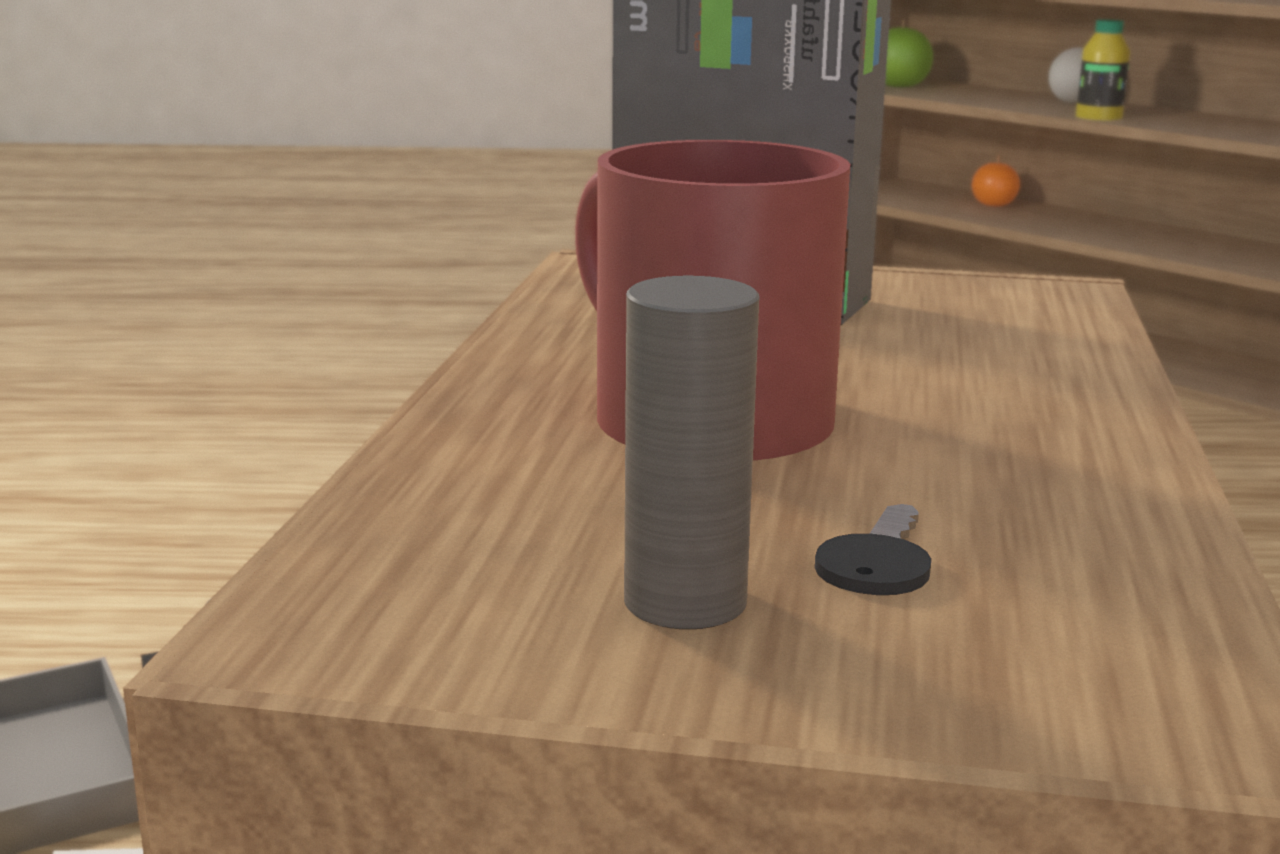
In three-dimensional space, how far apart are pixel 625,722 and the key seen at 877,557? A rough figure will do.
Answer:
The distance of pixel 625,722 from the key seen at 877,557 is about 4 inches.
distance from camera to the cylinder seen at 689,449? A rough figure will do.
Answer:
In camera coordinates, the cylinder seen at 689,449 has a depth of 12 inches.
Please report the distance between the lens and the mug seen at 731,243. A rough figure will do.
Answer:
In camera coordinates, the mug seen at 731,243 has a depth of 15 inches.
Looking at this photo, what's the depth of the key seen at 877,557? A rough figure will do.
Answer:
In camera coordinates, the key seen at 877,557 has a depth of 14 inches.
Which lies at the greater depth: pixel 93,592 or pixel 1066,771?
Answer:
Seen from the camera, of pixel 93,592 and pixel 1066,771 the further one is pixel 93,592.
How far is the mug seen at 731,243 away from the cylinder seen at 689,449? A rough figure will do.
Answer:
The vector from the mug seen at 731,243 to the cylinder seen at 689,449 has a length of 4 inches.
